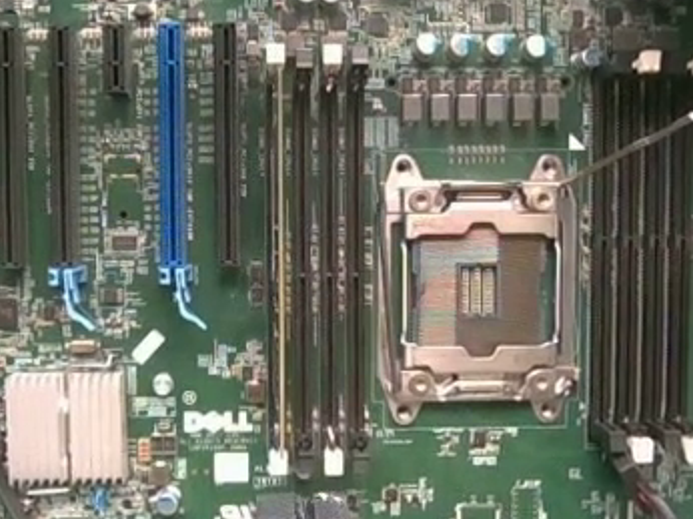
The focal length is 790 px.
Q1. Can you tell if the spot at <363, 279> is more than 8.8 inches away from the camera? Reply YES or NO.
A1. YES

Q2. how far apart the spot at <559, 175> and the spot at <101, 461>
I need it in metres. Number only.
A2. 0.208

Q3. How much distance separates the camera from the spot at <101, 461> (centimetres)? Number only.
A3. 29.2

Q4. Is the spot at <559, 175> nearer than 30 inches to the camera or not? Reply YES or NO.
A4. YES

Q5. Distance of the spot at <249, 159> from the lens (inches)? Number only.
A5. 11.9

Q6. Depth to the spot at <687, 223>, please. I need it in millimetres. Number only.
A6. 322

